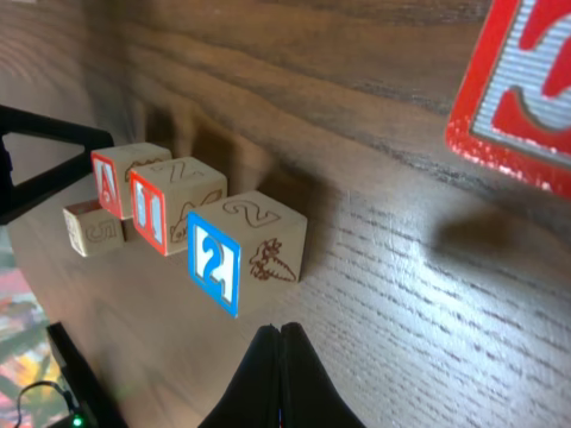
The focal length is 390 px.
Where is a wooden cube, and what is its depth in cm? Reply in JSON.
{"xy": [115, 159], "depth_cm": 17.7}
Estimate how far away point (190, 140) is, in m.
0.178
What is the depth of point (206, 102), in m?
0.161
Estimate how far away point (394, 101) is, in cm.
10.0
